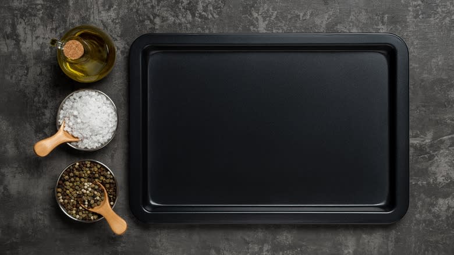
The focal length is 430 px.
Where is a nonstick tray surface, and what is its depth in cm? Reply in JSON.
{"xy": [269, 129], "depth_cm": 60.2}
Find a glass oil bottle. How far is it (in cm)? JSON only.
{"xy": [85, 53], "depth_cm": 54.5}
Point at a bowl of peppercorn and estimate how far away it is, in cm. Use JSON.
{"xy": [85, 189], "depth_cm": 58.1}
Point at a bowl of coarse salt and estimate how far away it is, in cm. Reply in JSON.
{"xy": [82, 123], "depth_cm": 56.4}
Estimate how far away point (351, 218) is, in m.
0.59
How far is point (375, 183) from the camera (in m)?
0.60
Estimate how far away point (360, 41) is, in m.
0.59
